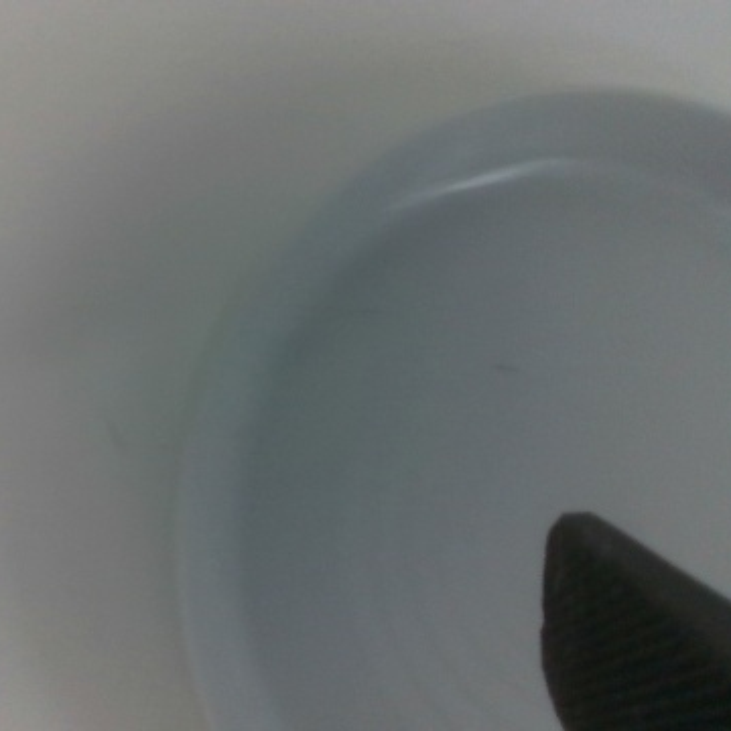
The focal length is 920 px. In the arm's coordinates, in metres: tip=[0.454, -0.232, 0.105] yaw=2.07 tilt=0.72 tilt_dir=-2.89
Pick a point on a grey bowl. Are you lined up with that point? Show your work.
Grey bowl: pixel (545, 407)
Spot straight below the gripper: (198, 620)
Error right in the image ≈ 0.079 m
Error up in the image ≈ 0.044 m
Image right, in the arm's axes = (cos(yaw), sin(yaw)) = (cos(2.07), sin(2.07)) = (-0.479, 0.878)
Image up, in the arm's axes = (-sin(yaw), cos(yaw)) = (-0.878, -0.479)
Move = error right × image right + error up × image up = 0.079 × (-0.479, 0.878) + 0.044 × (-0.878, -0.479) = (-0.076, 0.048) m
New position = tip + move = (0.454, -0.232) + (-0.076, 0.048) = (0.378, -0.184) m
Distance to move = √((-0.076)² + 0.048²) = 0.090 m
Lined up (within 0.02 m)? 0.090 ≥ 0.02, so no
